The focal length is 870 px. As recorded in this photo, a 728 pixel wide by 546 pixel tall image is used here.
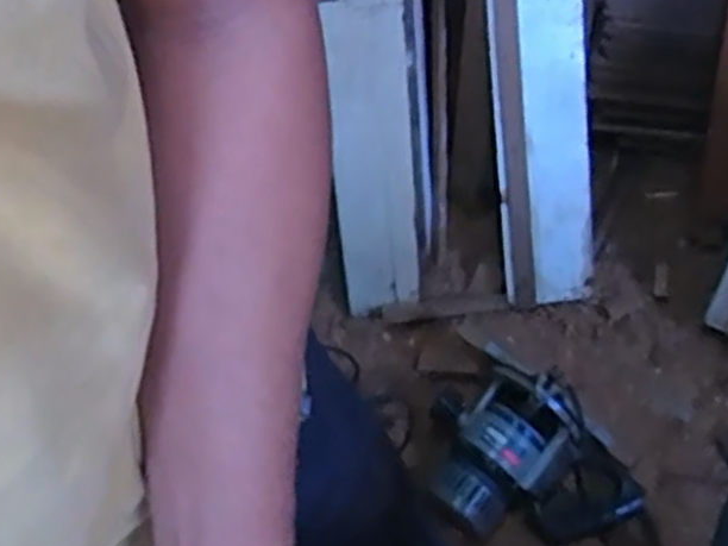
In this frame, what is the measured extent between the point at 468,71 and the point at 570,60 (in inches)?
8.83

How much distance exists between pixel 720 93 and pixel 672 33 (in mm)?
127

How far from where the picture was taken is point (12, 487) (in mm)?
286

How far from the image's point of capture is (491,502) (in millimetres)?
1173

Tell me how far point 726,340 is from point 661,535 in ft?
1.05

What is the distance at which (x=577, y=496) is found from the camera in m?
1.20

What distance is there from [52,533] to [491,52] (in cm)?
109.8

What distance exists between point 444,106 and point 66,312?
50.13 inches

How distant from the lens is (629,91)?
1.47 meters

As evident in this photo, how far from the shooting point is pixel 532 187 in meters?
1.33

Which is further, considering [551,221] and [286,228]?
[551,221]

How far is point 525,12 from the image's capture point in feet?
4.12

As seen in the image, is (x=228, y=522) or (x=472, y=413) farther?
(x=472, y=413)

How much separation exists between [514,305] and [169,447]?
3.482 ft

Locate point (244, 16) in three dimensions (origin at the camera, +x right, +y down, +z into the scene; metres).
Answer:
(-0.046, -0.099, 0.335)

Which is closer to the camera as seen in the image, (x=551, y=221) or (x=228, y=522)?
(x=228, y=522)

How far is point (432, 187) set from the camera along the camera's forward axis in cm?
148.1

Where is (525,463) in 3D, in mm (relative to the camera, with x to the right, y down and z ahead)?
(218, 254, 1180)

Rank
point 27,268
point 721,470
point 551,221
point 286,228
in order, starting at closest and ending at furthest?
point 27,268 → point 286,228 → point 721,470 → point 551,221

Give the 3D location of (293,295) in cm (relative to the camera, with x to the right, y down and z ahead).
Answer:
(-2.8, 0.9, 37.0)

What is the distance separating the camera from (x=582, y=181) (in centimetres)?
134.6

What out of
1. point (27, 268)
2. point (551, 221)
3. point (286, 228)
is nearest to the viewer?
point (27, 268)

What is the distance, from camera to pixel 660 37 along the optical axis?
135.9 centimetres
